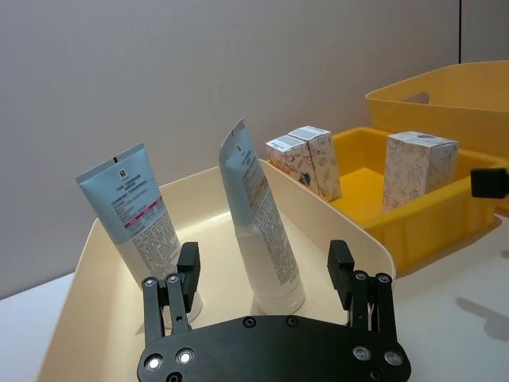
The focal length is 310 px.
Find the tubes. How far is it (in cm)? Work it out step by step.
Location: (136, 212)
Edges: (107, 233), (165, 203)
Size in pixels = √((165 − 107)² + (233 − 203)²) = 65 px
Real size ≈ 6.0 cm
Depth = focal length × real size / size in pixels = 310 × 6.0 / 65 = 28.6 cm
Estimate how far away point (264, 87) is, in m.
0.47
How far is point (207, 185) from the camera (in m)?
0.48
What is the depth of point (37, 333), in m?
0.37
